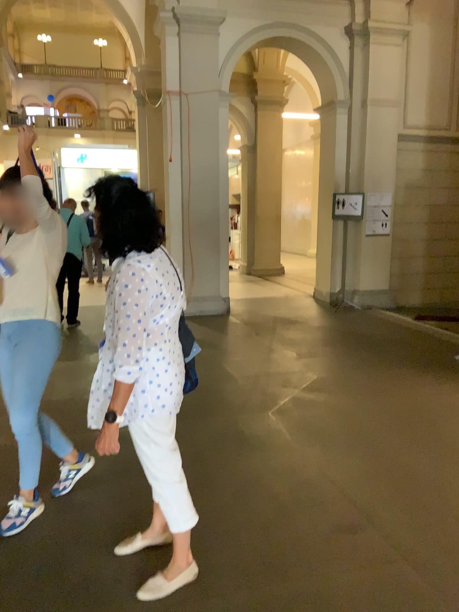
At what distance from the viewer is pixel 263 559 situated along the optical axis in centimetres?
221

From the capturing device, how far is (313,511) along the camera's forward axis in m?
2.56

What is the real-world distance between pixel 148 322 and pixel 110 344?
0.15 metres

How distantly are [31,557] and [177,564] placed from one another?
2.24 ft

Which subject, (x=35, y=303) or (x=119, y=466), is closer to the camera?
(x=35, y=303)

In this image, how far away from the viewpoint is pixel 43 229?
2.29 m

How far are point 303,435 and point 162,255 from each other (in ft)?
6.69

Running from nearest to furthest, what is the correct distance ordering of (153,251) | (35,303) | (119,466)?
(153,251), (35,303), (119,466)

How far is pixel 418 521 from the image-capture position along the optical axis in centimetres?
249

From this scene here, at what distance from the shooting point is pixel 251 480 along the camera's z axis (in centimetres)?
288

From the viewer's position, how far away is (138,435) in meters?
1.92

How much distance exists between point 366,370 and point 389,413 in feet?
3.35

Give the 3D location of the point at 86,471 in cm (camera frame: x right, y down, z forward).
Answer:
(-84, 97, 296)

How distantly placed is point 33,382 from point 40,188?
894 mm

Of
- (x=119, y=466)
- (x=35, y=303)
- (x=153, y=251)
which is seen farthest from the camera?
(x=119, y=466)

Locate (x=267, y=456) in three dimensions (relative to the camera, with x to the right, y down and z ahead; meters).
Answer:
(0.23, 0.94, 3.16)

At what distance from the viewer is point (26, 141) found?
7.31ft

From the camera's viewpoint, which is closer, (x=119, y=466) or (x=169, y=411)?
(x=169, y=411)

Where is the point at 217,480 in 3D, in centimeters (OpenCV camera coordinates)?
(-7, 100, 289)

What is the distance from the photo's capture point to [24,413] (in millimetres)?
2465

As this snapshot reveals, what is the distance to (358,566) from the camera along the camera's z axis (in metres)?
2.16

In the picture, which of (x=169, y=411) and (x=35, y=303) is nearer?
(x=169, y=411)

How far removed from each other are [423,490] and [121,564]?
5.31ft
